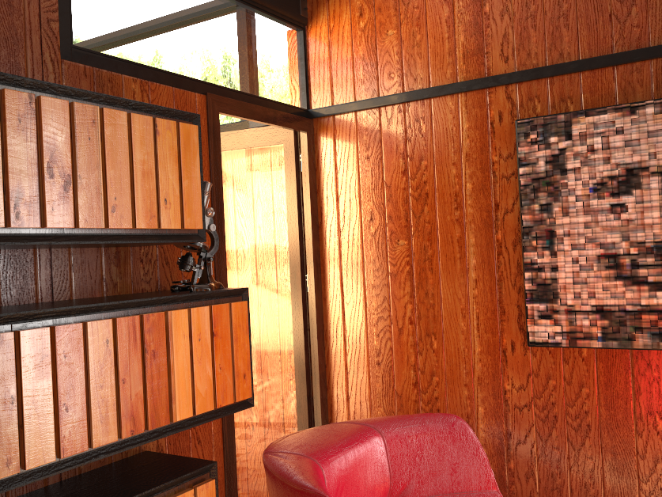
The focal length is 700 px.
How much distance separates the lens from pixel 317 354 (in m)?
3.19

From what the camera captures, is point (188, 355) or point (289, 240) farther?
point (289, 240)

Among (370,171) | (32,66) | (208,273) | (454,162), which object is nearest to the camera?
(32,66)

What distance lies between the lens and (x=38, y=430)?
5.13 ft

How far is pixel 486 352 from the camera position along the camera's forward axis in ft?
9.35

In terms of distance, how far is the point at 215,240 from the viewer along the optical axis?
2.29m

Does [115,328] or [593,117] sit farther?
[593,117]

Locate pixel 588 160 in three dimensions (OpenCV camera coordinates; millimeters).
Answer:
(934, -321, 2593)

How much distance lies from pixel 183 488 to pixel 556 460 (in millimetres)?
1477

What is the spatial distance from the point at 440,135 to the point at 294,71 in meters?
0.75

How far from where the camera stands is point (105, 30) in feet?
7.33

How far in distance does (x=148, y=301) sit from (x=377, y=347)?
1.42 m

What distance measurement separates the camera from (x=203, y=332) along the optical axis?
6.77 feet

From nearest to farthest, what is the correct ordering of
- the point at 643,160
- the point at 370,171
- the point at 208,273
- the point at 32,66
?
1. the point at 32,66
2. the point at 208,273
3. the point at 643,160
4. the point at 370,171

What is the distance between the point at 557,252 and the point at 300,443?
1.65m

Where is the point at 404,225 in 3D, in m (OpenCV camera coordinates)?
(0.31, -0.10, 3.03)

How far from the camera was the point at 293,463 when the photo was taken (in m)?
1.16

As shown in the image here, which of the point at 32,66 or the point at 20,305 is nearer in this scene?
the point at 20,305

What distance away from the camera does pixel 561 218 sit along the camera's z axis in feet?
8.63

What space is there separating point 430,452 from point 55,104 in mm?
1164

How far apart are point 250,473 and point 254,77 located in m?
1.84

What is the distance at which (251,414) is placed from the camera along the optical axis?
3332 mm

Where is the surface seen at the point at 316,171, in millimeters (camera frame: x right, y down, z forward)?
(-67, -357, 3246)
